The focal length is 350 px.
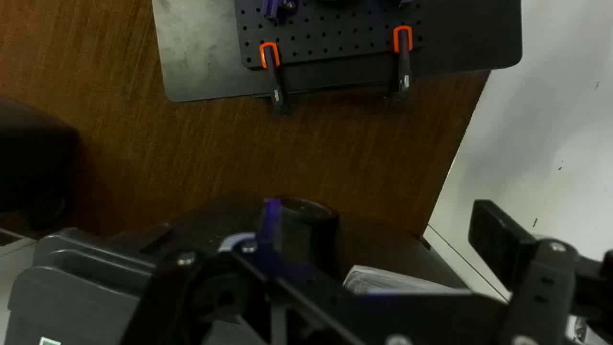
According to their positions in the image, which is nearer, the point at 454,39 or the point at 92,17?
the point at 454,39

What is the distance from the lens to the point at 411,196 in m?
1.579

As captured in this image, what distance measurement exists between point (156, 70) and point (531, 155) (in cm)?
155.8

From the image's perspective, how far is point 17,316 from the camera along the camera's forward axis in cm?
53.8

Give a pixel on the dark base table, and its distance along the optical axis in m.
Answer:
[206, 57], 0.633 m

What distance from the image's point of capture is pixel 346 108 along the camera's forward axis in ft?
5.069

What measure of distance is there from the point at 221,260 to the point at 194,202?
1635 millimetres

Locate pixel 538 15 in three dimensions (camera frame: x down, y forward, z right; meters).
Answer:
(-0.541, 1.200, 0.780)

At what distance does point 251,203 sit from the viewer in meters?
1.439

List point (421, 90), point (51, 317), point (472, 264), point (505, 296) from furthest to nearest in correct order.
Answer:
point (421, 90), point (472, 264), point (505, 296), point (51, 317)

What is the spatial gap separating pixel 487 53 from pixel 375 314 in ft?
2.034

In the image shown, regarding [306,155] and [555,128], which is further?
[306,155]

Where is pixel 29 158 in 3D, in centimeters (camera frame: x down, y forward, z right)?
(-6.6, 149.6, -119.0)

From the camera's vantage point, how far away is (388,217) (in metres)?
1.598

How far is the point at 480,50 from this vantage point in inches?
22.84

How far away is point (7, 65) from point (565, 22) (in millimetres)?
2302

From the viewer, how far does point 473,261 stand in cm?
107.1

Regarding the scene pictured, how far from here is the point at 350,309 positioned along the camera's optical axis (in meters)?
0.081
